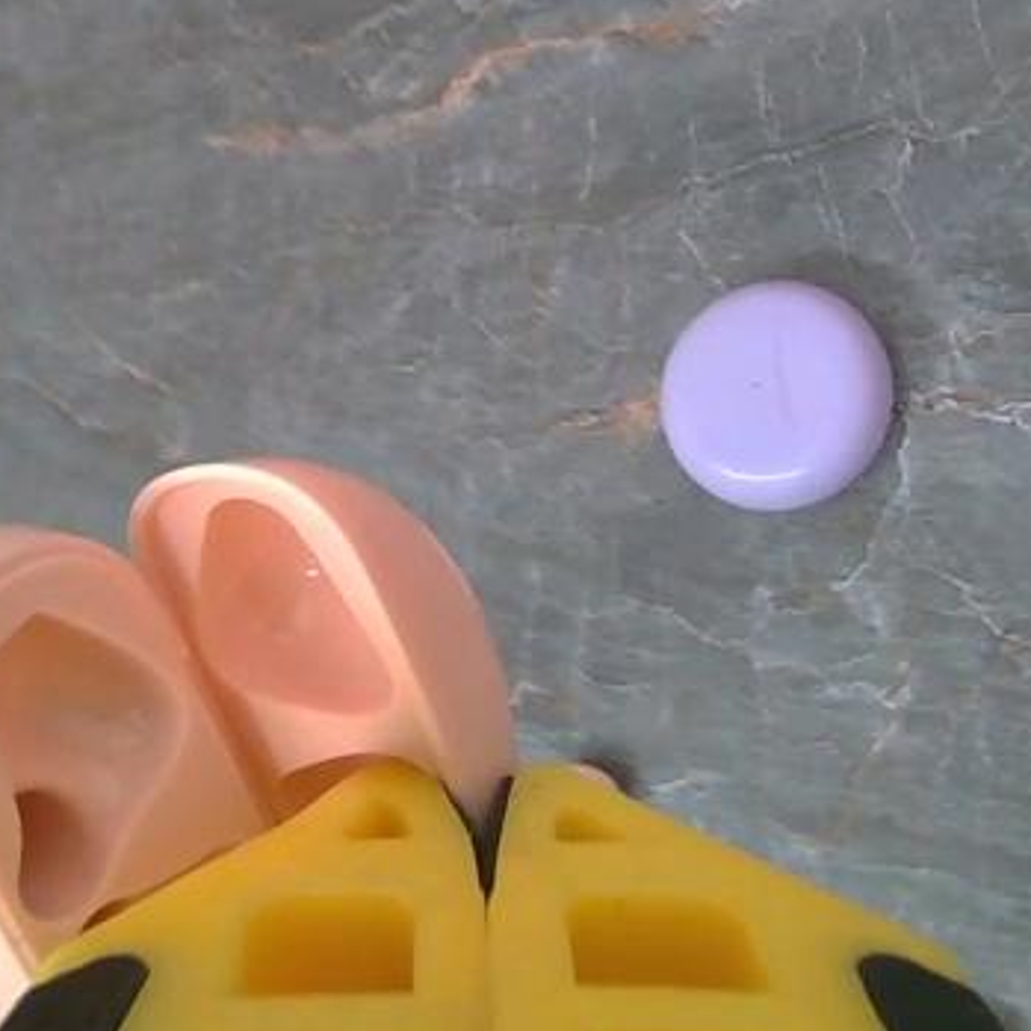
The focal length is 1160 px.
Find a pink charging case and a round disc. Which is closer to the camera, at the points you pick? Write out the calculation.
Pink charging case: at (131, 698), depth ~ 8.3 cm
Round disc: at (778, 394), depth ~ 23.8 cm
Depths: 8.3 < 23.8
Closer to the camera: pink charging case
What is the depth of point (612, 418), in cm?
28.1
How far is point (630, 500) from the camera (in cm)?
27.4
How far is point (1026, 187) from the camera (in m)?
0.241
